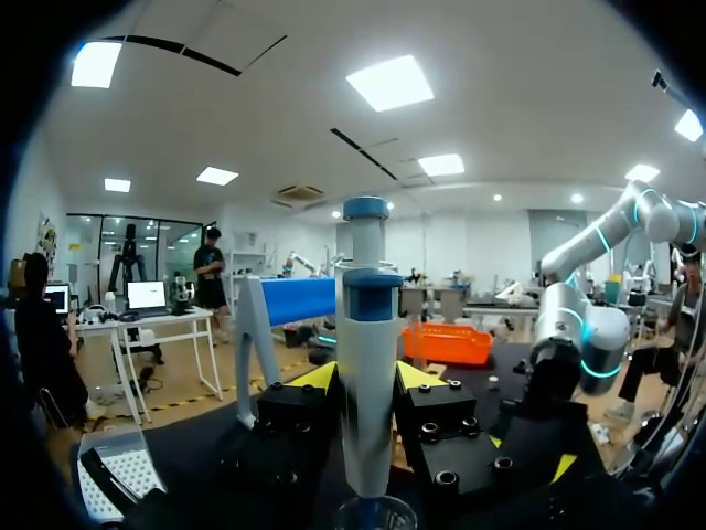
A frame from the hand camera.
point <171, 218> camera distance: 13.2 feet.
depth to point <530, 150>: 7.2 feet.
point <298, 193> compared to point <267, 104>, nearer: Point <267, 104>.
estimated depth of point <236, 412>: 1.2 feet.
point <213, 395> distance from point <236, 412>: 5.7 feet.
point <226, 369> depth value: 6.9 feet.
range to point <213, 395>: 5.0 feet.
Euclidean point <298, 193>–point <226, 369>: 11.2 feet.
